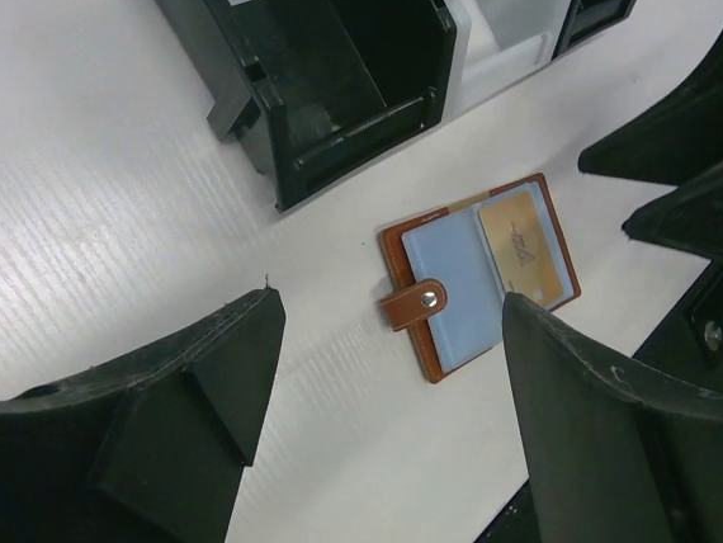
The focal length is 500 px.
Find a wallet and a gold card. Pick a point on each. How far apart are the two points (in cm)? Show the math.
Wallet: pixel (455, 258), depth ≈ 33.6 cm
Gold card: pixel (511, 225), depth ≈ 36.4 cm
Difference across the image ≈ 5.0 cm
Depth difference = 36.4 − 33.6 = 2.8 cm
Total distance = √(difference across the image² + depth difference²) = √(5.0² + 2.8²) = 5.7 cm
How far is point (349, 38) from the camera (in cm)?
31.2
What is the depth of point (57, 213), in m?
0.23
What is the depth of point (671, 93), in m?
0.29
